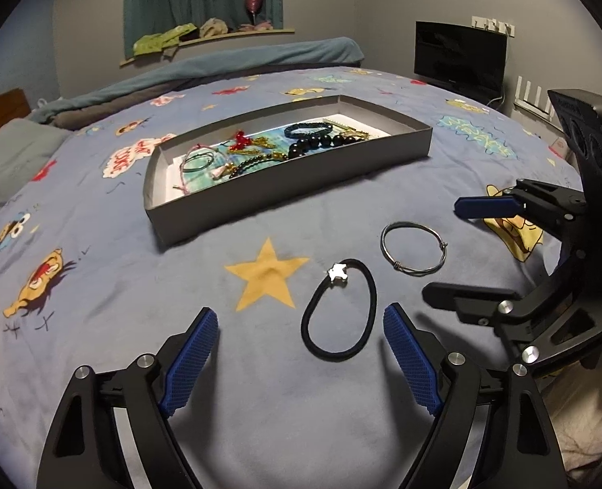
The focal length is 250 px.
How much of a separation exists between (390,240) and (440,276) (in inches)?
1.71

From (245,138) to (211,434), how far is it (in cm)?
32.3

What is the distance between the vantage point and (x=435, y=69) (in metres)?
1.19

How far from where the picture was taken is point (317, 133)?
0.30 meters

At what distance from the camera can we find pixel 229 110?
471mm

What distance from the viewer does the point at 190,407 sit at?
0.10m

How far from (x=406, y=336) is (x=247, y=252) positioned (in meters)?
0.11

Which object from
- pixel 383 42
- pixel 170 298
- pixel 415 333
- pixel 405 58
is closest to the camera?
pixel 415 333

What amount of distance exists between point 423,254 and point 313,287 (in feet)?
0.26

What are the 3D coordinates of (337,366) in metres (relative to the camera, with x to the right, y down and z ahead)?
(0.019, 0.062, 0.116)

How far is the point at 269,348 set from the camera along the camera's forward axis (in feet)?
0.40

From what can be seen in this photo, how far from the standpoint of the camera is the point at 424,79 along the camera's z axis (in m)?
1.34

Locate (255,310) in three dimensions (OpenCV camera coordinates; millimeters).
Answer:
(-26, 38, 137)

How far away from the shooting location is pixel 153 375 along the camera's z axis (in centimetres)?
6.5

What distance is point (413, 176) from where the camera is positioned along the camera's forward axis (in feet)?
0.71

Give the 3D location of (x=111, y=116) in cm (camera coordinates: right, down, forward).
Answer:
(-77.5, -52.4, 69.5)

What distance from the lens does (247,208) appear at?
0.19 meters

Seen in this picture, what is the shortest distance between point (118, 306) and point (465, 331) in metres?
0.22

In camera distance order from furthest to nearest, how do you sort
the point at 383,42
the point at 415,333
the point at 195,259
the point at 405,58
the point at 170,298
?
1. the point at 383,42
2. the point at 405,58
3. the point at 195,259
4. the point at 170,298
5. the point at 415,333

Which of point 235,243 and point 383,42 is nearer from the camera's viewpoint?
point 235,243

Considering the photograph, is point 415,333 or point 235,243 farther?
point 235,243

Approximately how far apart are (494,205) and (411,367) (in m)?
0.15

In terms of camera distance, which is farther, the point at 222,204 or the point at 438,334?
the point at 222,204
